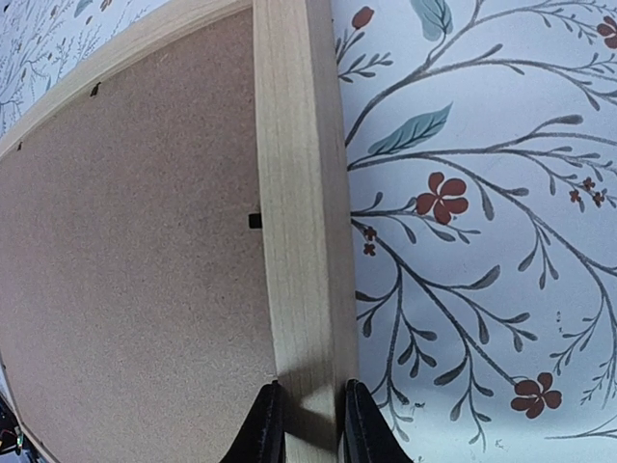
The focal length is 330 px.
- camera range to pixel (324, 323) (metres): 0.091
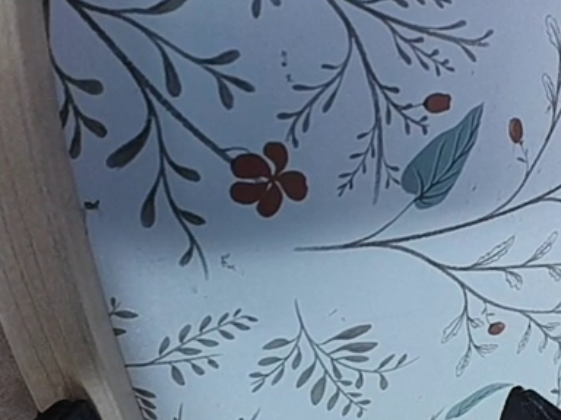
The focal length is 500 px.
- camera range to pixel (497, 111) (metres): 0.131
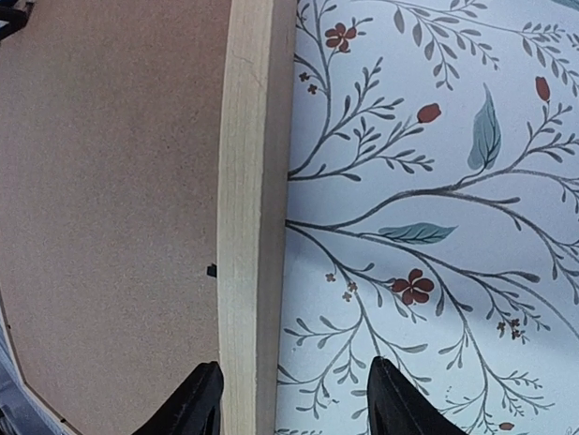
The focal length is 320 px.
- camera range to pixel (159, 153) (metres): 0.150
